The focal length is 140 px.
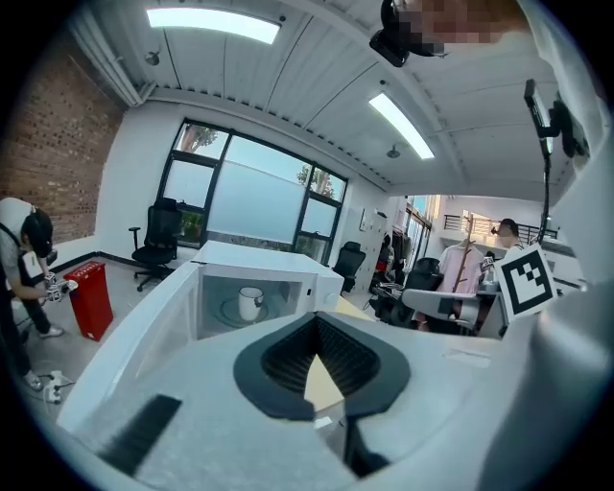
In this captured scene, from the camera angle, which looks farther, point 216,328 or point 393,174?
point 393,174

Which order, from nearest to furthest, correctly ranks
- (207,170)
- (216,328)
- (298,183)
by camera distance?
(216,328), (207,170), (298,183)

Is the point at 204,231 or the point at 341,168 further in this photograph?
the point at 341,168

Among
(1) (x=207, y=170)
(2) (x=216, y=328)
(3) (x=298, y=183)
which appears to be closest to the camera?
(2) (x=216, y=328)

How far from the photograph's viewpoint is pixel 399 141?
1796 millimetres

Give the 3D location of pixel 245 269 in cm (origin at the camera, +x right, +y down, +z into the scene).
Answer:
(-15.9, 6.4, 33.8)

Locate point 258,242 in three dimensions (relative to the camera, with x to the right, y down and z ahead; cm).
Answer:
(-95.4, -3.8, 262.9)

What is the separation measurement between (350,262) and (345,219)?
3.674ft

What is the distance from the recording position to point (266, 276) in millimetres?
369

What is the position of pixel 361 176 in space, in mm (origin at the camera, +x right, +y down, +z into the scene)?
(1198, -1562, 3078)

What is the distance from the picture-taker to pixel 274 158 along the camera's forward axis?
2.484 meters

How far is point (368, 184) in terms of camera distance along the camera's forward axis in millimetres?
3201

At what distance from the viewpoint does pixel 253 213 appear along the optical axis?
250.4 cm

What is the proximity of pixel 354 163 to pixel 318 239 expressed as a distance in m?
1.847

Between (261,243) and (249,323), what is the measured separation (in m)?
2.363

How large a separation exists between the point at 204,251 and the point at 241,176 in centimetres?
245.7

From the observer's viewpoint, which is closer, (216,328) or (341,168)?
(216,328)

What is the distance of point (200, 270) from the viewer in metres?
0.281

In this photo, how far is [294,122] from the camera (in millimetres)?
2066

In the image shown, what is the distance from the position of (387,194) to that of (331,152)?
1974 mm

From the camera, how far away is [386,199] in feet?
11.592

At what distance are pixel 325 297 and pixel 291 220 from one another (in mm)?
2504

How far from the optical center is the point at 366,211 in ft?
8.877
